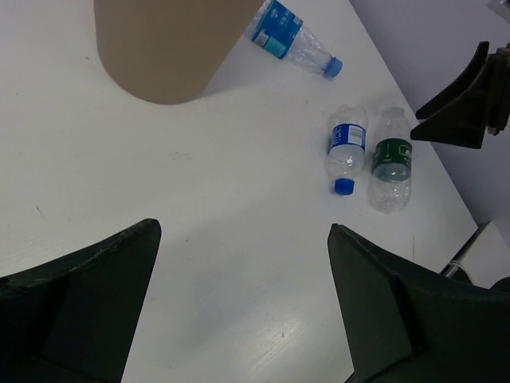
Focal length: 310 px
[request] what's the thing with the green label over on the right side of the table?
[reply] it's a clear plastic bottle.
[request] What advance is still needed to bring the fingertips level with the bin at <163, 45>, in inches? Answer in JSON.
[reply] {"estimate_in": 9.3}
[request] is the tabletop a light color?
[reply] yes, it's whitish
[request] How far apart sideways are the gripper tips and the bin at <163, 45>, and in what direction, in inches? Answer in JSON. Count right as positive.
[reply] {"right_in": -3.5}
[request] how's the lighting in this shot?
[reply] it's fairly dim, with a soft patch of glare on the table near the bottom.
